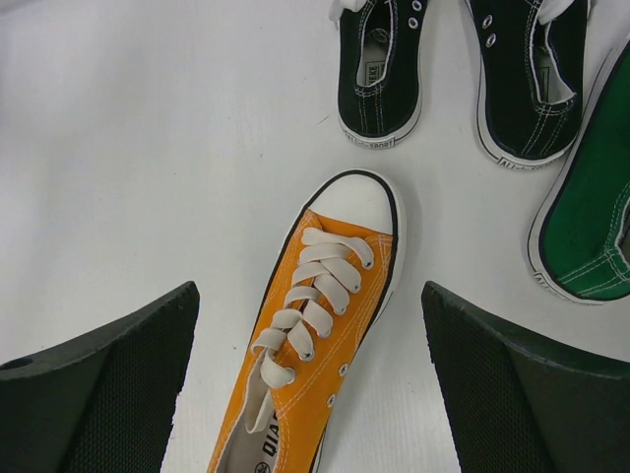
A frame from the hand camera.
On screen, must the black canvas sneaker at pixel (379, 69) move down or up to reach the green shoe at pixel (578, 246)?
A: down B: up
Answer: A: down
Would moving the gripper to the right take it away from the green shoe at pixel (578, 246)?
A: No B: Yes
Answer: A: No
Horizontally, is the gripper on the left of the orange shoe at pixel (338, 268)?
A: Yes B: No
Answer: A: Yes
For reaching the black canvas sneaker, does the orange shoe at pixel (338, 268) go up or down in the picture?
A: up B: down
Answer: A: up
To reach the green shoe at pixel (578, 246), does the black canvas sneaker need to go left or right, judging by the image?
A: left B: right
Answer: B: right
